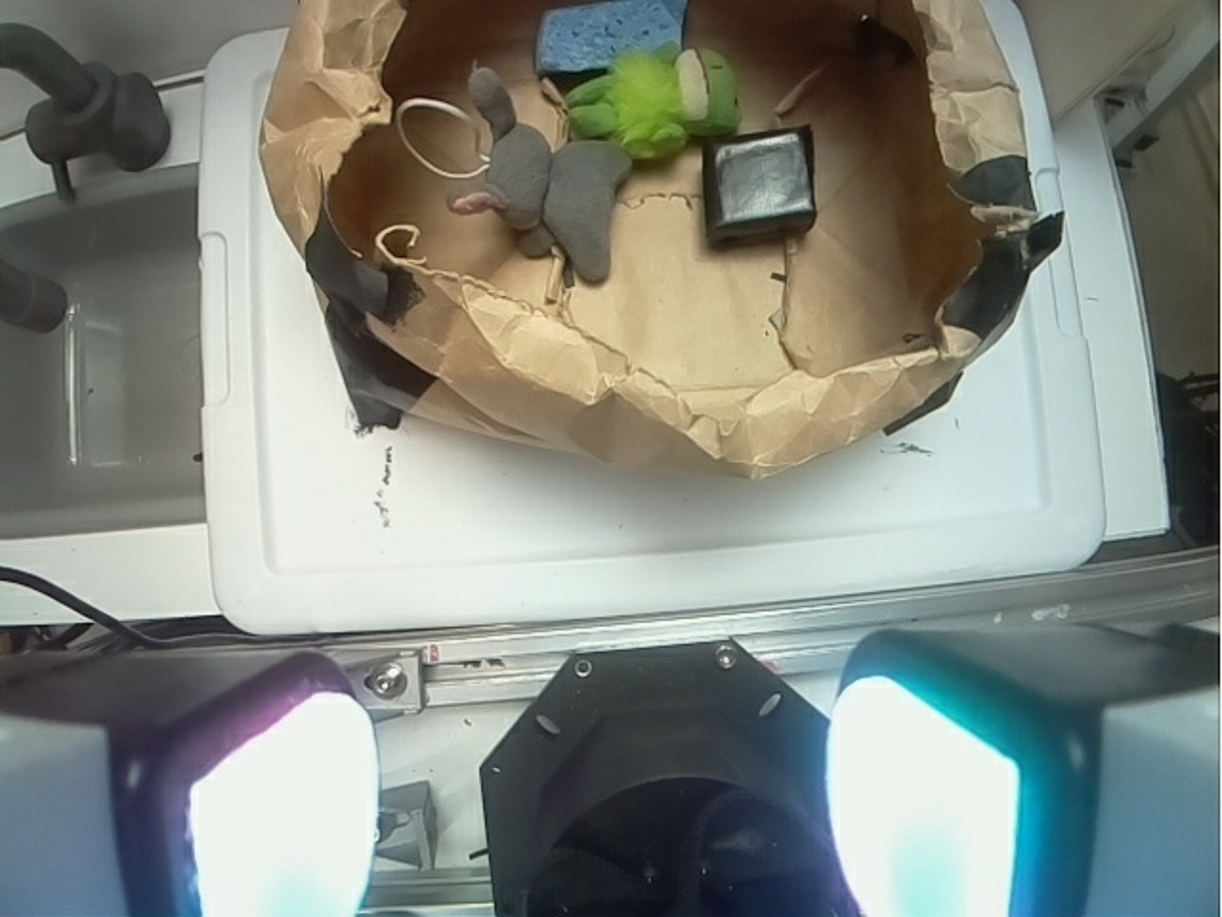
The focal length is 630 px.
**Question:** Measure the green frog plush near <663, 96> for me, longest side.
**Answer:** Approximately 7.4 cm.

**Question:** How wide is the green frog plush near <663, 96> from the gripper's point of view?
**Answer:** That'd be about 4.5 cm.

